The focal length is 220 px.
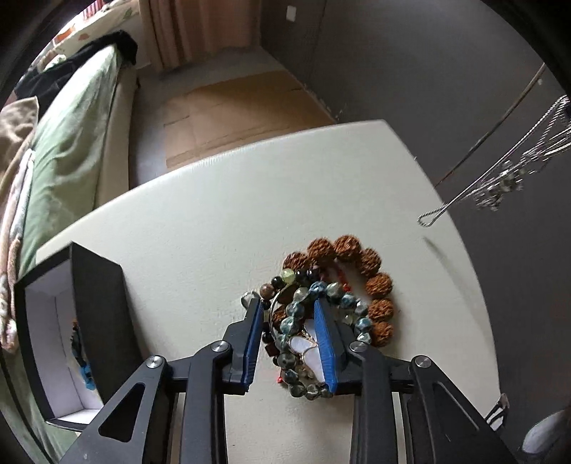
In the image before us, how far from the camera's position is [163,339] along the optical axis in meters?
0.13

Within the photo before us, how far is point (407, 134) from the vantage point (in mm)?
510

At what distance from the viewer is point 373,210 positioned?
6.62 inches

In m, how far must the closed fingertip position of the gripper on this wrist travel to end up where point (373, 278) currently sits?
0.06

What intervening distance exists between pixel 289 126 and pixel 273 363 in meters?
0.85

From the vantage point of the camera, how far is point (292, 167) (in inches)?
6.88

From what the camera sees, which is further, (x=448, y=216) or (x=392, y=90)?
(x=392, y=90)

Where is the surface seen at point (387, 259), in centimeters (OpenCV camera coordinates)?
(7.8, 0.9, 15.7)

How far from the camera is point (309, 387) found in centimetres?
10.4

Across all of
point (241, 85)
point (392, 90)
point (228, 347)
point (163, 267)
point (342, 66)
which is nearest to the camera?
point (228, 347)

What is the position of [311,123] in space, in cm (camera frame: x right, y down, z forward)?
(9.7, -50.6, 78.7)

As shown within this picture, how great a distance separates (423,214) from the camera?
171 millimetres

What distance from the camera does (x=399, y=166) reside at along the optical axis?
184 mm

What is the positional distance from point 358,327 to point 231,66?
1395 mm

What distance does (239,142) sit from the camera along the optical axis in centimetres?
73.1

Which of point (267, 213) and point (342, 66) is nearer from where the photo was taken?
point (267, 213)

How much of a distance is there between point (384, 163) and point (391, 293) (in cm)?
12.0

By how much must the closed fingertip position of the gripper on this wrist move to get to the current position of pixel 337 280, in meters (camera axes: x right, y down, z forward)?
(0.035, -0.012, 0.017)

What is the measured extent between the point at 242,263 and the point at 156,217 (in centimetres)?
8.2

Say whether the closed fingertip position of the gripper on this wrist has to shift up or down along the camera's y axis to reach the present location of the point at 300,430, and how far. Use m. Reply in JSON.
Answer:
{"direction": "down", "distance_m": 0.094}

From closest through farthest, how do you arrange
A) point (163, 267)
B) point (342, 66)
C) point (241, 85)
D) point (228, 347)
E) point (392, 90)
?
1. point (228, 347)
2. point (163, 267)
3. point (392, 90)
4. point (342, 66)
5. point (241, 85)

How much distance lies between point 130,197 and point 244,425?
0.676 ft

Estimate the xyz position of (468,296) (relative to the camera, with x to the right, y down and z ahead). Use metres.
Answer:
(0.169, 0.045, 0.150)

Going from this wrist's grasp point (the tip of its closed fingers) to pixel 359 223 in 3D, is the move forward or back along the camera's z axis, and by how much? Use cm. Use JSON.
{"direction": "forward", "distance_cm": 3.4}

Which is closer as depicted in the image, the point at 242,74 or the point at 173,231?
the point at 173,231

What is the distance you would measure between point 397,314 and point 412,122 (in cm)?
58.8

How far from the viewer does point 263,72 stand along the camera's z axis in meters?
0.90
